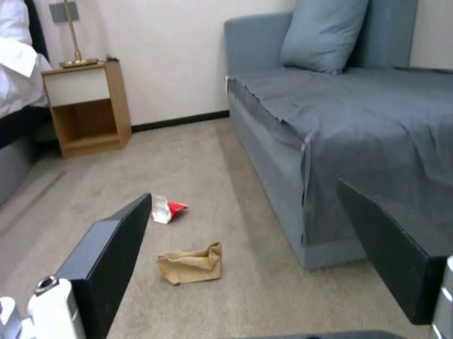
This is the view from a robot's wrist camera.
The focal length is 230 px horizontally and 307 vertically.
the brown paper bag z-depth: 64.8 cm
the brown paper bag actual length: 17.0 cm
